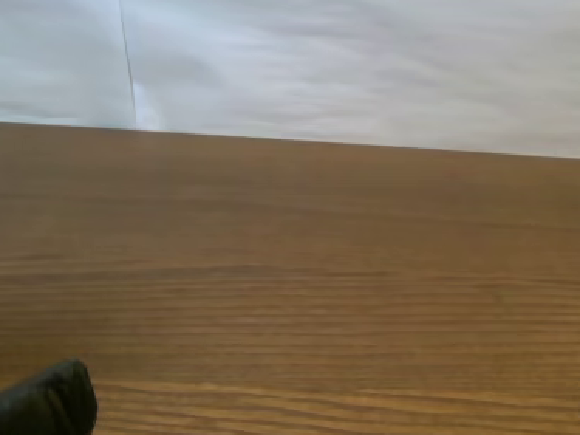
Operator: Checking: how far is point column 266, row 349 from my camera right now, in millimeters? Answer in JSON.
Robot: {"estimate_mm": 344}
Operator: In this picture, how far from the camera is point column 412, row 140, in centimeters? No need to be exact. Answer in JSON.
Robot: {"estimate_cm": 63}
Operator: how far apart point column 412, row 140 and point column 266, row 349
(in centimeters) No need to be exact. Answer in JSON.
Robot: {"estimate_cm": 38}
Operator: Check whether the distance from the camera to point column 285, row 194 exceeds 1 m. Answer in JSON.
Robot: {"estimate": false}
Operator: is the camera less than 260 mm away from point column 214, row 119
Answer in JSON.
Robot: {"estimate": false}
